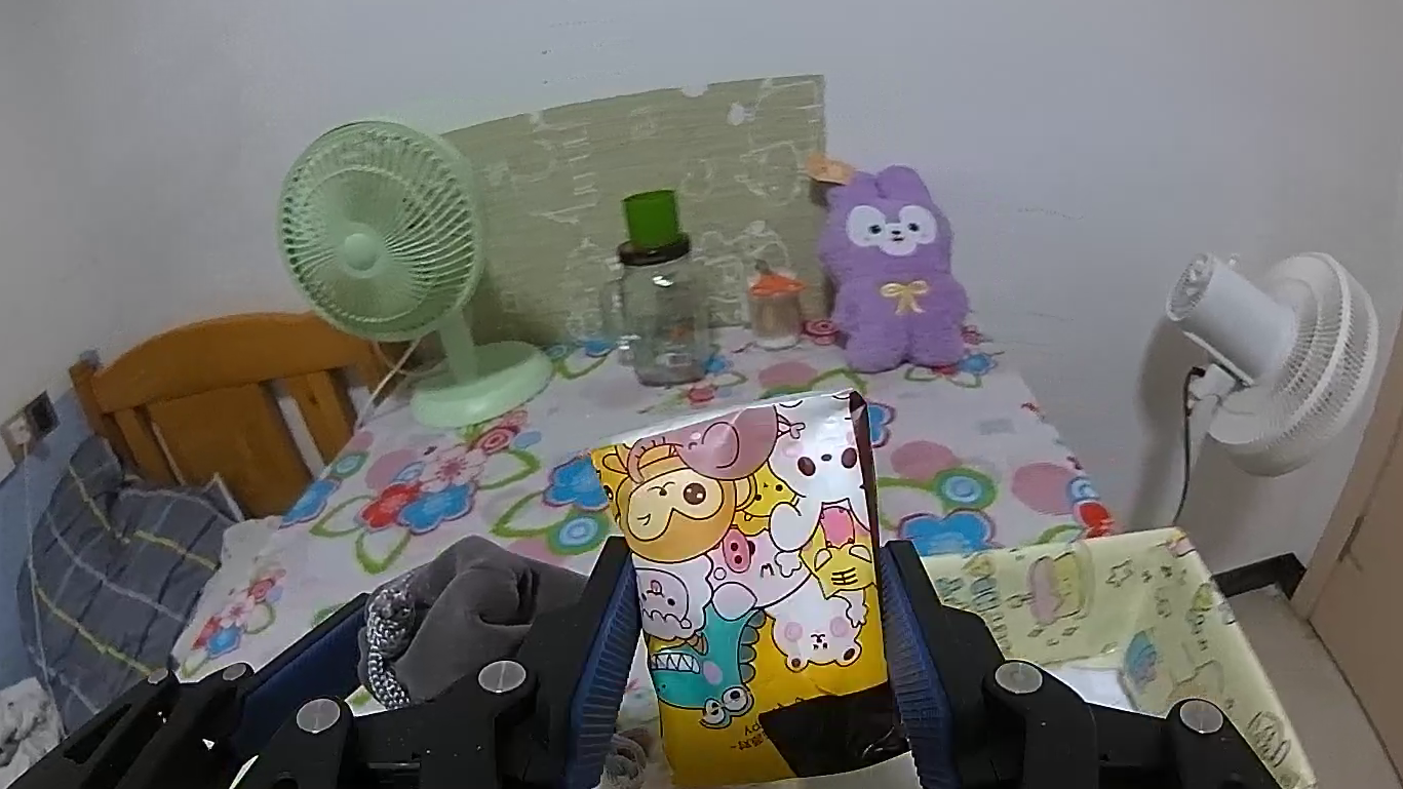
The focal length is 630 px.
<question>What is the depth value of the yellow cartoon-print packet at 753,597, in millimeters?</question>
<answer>Its depth is about 108 millimeters.</answer>
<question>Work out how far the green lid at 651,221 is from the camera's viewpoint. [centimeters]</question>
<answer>That's 56.4 centimeters.</answer>
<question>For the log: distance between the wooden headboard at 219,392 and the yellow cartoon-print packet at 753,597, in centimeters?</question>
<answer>I'd say 108.4 centimeters.</answer>
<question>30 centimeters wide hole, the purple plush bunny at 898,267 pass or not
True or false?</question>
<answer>true</answer>
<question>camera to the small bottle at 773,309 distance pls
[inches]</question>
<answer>Close to 25.8 inches.</answer>
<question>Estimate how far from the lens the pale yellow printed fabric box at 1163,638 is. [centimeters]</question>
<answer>It's 23.5 centimeters away.</answer>
